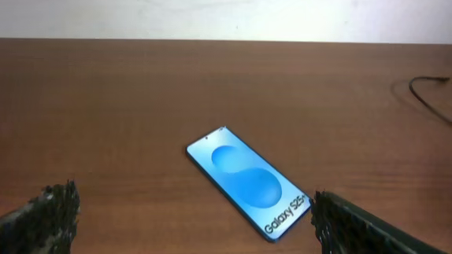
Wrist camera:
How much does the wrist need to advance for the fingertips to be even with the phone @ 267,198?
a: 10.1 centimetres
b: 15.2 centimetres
b

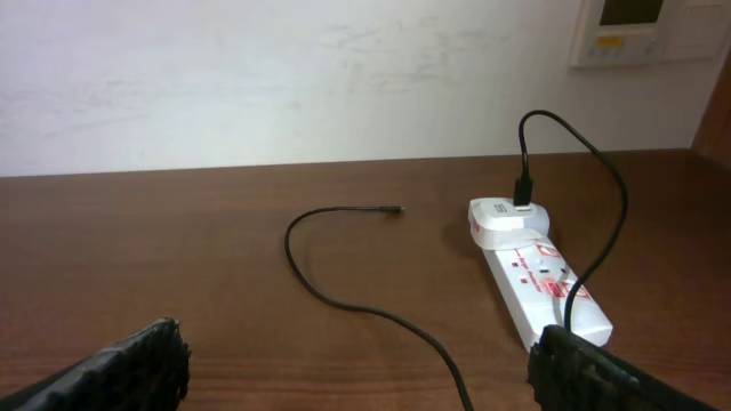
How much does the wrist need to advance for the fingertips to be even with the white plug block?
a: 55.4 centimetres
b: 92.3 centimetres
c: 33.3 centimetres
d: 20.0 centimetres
d

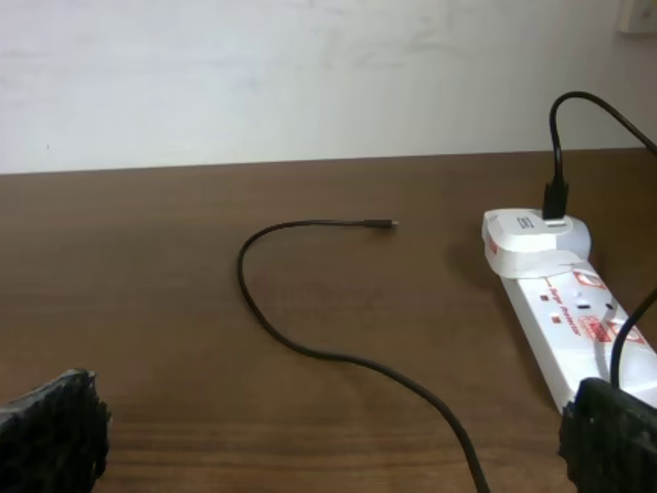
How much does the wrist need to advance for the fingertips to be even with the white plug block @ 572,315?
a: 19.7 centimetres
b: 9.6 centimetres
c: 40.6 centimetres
a

